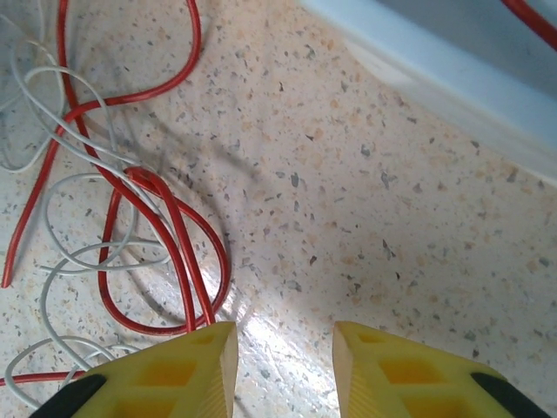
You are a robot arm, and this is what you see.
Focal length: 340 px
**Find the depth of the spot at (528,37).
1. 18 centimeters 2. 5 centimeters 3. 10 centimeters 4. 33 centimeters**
3. 10 centimeters

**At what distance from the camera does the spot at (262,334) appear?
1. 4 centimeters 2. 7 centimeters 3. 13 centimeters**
3. 13 centimeters

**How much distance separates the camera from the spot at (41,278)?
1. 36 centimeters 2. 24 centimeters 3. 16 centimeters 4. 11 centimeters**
3. 16 centimeters

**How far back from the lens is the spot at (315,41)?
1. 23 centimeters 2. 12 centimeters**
2. 12 centimeters

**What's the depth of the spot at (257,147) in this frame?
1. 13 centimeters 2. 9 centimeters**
1. 13 centimeters

